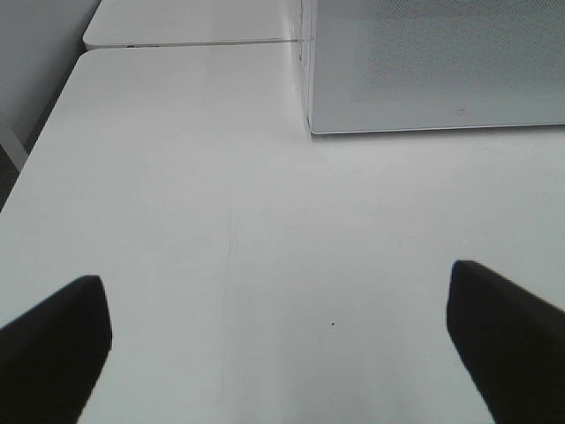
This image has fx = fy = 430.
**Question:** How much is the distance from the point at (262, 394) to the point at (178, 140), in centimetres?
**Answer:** ~31.9 centimetres

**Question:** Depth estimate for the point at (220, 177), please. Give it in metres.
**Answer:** ~0.491 metres

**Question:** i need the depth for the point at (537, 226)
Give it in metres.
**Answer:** ~0.428 metres

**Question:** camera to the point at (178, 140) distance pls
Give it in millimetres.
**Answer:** ~537 millimetres

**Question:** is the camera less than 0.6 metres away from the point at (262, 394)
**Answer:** yes

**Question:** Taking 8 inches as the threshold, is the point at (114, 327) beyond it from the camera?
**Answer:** yes

